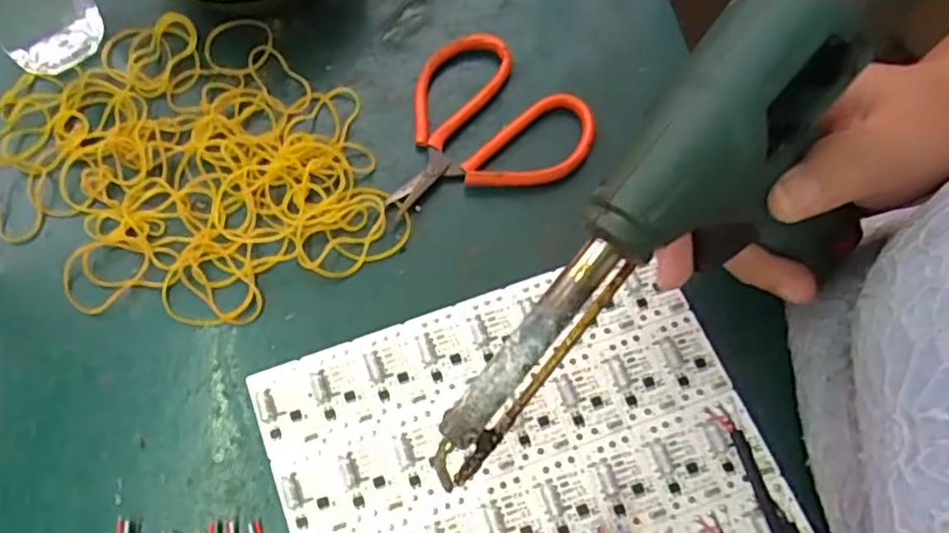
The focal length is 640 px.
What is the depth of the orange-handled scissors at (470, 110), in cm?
32.6
